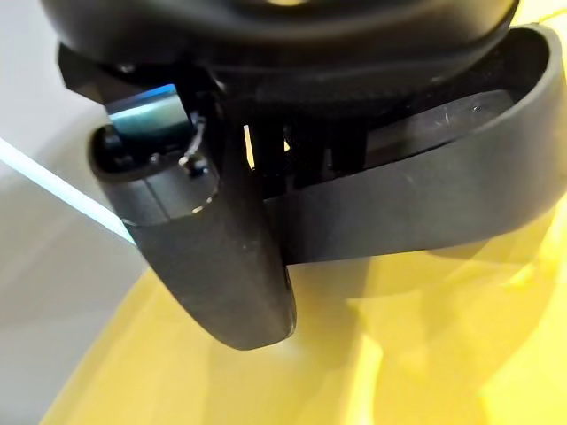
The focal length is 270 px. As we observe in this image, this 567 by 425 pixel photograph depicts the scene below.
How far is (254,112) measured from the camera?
0.067m

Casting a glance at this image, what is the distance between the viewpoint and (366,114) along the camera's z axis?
0.244 ft

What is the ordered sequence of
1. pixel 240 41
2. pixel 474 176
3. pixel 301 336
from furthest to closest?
pixel 301 336 > pixel 474 176 > pixel 240 41

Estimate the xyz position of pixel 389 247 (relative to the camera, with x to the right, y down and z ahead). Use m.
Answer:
(0.033, 0.008, 0.082)

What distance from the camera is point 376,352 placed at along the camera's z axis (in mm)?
104

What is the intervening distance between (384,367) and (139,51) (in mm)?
119

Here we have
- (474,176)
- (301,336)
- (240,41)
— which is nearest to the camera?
(240,41)

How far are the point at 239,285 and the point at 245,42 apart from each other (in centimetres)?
5.3

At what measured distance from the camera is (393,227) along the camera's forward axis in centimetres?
7.8

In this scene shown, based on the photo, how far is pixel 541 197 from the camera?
72mm

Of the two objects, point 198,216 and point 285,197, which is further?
point 285,197

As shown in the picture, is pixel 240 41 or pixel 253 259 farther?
pixel 253 259

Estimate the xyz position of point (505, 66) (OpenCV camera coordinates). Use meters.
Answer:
(0.089, -0.062, 0.106)

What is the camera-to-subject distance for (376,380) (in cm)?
9.9

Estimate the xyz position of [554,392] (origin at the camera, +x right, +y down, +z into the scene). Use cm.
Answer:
(7.9, 5.0, 7.6)

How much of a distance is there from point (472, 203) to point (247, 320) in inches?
2.74

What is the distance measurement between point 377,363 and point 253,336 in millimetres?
53

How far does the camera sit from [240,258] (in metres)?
0.066

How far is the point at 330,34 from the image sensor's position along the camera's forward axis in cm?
4.6

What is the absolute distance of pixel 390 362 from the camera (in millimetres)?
101

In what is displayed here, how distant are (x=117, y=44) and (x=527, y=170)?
95 millimetres

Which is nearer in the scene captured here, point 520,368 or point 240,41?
point 240,41

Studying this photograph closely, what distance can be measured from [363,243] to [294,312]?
1.29 inches
